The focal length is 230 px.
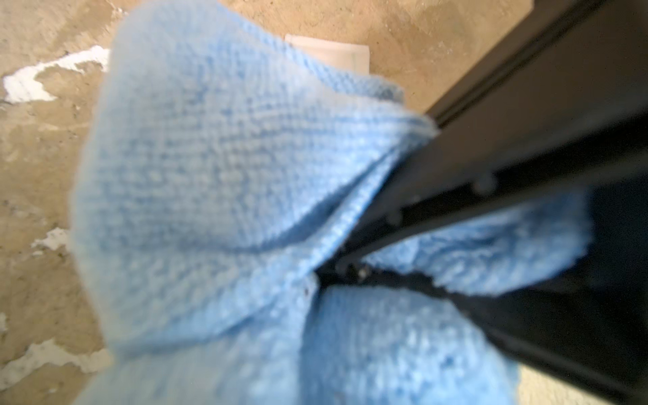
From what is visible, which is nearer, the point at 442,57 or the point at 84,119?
the point at 84,119

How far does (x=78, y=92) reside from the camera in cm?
9.8

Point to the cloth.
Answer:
(210, 157)

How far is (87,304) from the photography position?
8.5 cm

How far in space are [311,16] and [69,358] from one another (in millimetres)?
187

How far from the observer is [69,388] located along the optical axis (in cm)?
7.9

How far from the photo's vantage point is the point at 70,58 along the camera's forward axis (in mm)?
100

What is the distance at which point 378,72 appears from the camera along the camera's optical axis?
14.2 centimetres

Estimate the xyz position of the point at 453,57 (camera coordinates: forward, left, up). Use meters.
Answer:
(0.163, -0.094, 0.095)

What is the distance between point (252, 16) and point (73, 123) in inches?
3.89

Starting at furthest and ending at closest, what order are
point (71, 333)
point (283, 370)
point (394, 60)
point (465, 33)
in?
point (465, 33) → point (394, 60) → point (71, 333) → point (283, 370)

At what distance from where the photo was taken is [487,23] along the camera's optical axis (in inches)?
7.14

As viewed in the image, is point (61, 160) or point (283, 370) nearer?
point (283, 370)

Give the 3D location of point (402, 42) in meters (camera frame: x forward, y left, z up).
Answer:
(0.153, -0.054, 0.099)

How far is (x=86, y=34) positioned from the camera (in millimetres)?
104

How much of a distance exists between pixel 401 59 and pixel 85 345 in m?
0.20

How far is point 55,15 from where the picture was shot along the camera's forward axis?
102mm
